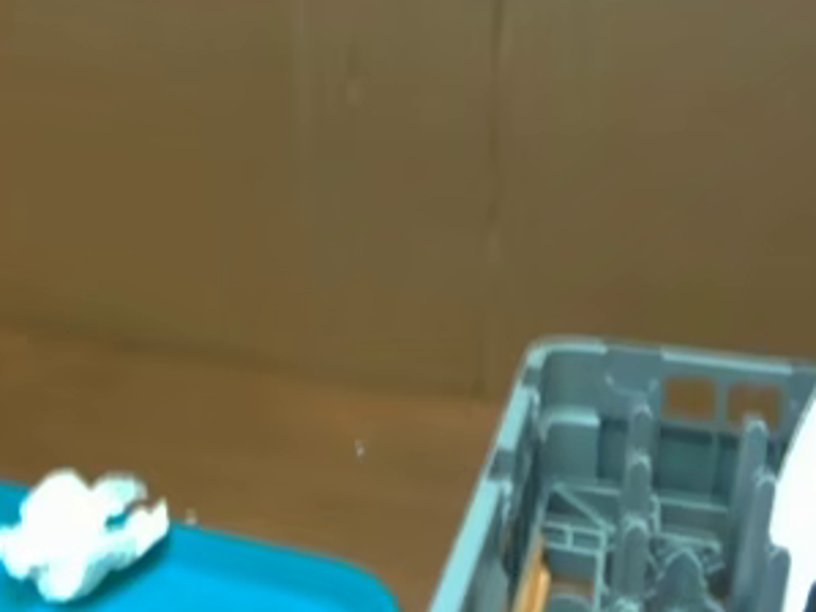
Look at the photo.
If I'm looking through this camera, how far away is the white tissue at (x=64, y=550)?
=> Looks like 42.5 centimeters.
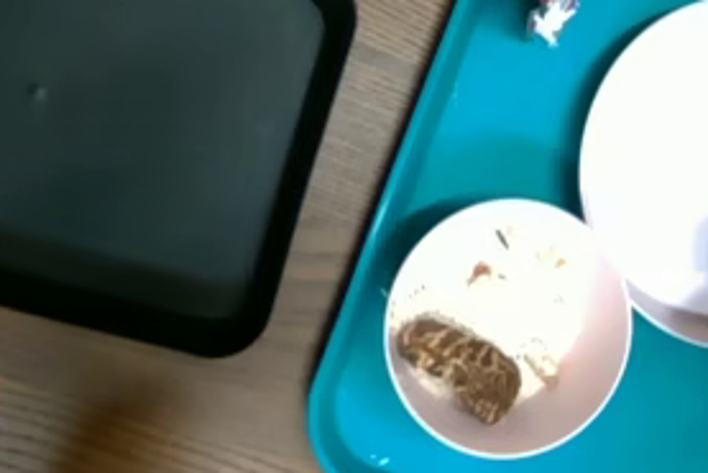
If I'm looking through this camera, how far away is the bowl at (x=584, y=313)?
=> Looks like 41.1 centimeters.
